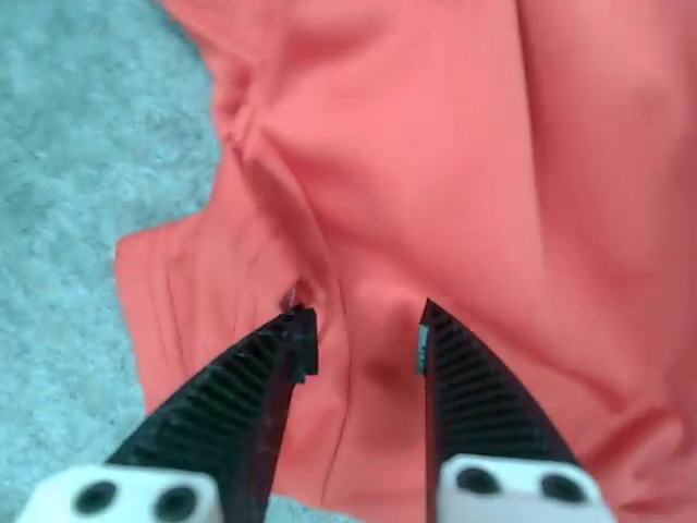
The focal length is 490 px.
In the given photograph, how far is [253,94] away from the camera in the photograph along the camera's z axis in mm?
125

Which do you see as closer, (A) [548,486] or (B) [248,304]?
(A) [548,486]

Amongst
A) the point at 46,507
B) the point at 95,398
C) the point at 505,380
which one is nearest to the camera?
the point at 46,507

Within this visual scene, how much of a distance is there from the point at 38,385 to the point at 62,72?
12.2 centimetres

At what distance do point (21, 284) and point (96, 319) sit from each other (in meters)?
0.027

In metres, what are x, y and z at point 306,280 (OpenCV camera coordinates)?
(-0.010, 0.008, 0.143)

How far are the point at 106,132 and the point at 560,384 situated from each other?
0.502ft

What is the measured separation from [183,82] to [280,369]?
79mm

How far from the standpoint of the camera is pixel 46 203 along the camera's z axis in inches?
5.97

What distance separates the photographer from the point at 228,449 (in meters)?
0.086

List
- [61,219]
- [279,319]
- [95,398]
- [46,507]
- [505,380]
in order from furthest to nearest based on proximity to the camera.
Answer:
[95,398], [61,219], [279,319], [505,380], [46,507]

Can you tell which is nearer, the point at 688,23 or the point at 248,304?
the point at 688,23

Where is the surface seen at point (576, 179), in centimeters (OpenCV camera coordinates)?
(5.9, -1.9, 12.6)

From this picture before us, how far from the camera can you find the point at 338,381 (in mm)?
157

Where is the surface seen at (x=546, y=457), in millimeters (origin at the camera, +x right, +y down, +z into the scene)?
(34, 33, 82)

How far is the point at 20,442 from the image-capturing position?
0.681ft

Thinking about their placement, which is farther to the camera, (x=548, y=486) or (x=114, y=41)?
(x=114, y=41)

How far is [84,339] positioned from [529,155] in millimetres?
159

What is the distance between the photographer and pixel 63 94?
13.5 cm

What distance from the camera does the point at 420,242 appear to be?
135 mm

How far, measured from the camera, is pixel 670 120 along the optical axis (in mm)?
115

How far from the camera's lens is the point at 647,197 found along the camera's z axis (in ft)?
0.407
